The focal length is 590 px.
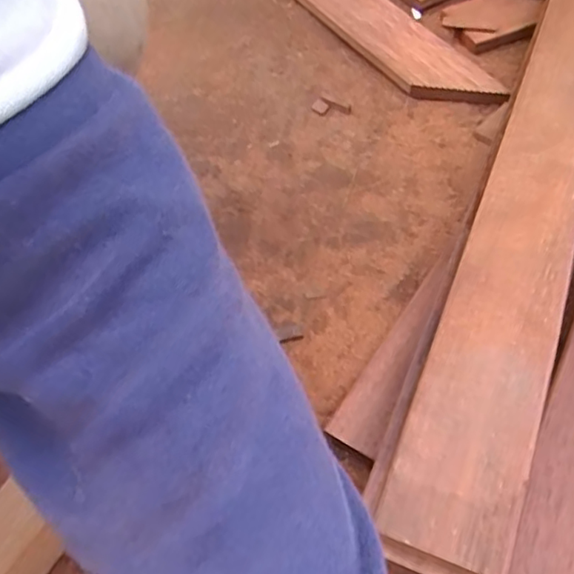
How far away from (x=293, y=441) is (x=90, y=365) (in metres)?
0.07

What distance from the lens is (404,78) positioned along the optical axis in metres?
0.72

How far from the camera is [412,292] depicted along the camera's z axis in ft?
1.89

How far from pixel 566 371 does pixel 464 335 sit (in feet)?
0.27

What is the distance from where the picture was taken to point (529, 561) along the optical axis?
375 millimetres

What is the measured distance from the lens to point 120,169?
188 mm

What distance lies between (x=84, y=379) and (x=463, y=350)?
313 mm

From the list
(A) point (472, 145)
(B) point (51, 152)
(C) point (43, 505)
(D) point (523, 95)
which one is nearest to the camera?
(B) point (51, 152)

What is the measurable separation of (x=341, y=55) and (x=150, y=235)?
65.6 cm

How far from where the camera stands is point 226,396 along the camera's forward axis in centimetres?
18.5

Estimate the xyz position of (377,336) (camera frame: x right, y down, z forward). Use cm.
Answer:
(8.7, 4.7, 55.8)

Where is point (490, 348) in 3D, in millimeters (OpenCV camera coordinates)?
(153, 46, 431)

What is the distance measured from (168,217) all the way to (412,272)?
0.43 m

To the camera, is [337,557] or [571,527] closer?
[337,557]

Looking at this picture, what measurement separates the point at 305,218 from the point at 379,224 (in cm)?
8.1

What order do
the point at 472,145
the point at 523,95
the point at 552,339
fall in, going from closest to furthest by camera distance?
the point at 552,339 < the point at 523,95 < the point at 472,145

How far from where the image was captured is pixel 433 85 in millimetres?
707

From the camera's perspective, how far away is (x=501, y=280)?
459 millimetres

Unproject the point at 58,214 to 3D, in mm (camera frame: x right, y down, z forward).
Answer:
(-64, -21, 178)

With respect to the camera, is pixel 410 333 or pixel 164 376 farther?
pixel 410 333

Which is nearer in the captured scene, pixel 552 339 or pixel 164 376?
pixel 164 376

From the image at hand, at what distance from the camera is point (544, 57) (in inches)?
24.17

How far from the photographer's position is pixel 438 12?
30.01 inches
